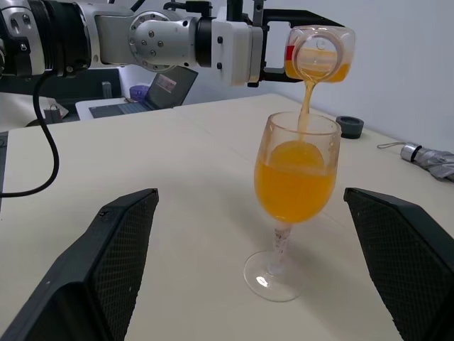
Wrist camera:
Quick one: depth of the cap near (352, 126)? Report lengths in metres. -> 0.645
width of the drink near (295, 181)? Report lengths in metres. -> 0.066
I want to know how far the cap near (352, 126) is from the drink near (295, 181). Report lengths in metres. -> 0.496
